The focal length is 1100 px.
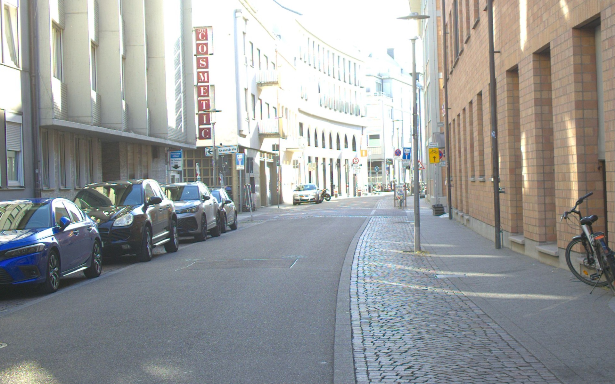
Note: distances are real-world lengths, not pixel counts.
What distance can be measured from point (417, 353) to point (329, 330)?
1.57 m

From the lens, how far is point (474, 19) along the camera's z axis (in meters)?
30.8

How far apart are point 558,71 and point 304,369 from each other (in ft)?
36.3

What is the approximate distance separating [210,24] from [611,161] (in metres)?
44.7

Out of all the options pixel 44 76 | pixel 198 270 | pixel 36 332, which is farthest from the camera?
pixel 44 76

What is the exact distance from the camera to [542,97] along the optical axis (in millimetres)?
18380

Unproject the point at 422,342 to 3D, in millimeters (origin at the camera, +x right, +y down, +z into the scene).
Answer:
(1062, 1385, 9917)

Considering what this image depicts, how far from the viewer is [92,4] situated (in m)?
29.6

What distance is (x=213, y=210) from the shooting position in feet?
97.1

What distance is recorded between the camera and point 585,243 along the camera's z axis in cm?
1364

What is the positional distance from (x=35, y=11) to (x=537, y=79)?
490 inches

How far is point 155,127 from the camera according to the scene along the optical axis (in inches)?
1450

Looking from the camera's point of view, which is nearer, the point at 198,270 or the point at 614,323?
the point at 614,323

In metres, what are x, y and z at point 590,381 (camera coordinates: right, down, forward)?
(2.08, 1.41, 8.01)

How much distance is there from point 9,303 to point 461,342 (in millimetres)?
7451

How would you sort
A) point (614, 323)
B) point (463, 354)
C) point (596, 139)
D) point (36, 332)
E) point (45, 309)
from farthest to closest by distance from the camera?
point (596, 139)
point (45, 309)
point (36, 332)
point (614, 323)
point (463, 354)

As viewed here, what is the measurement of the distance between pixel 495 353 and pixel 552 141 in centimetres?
953

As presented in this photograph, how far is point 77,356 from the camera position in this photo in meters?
9.36

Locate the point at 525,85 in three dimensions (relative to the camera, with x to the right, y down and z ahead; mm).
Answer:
(4258, -1973, 21221)

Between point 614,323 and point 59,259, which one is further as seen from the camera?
point 59,259

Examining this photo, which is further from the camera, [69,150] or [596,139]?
[69,150]

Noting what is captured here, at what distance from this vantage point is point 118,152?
119ft

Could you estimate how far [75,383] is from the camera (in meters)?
8.07
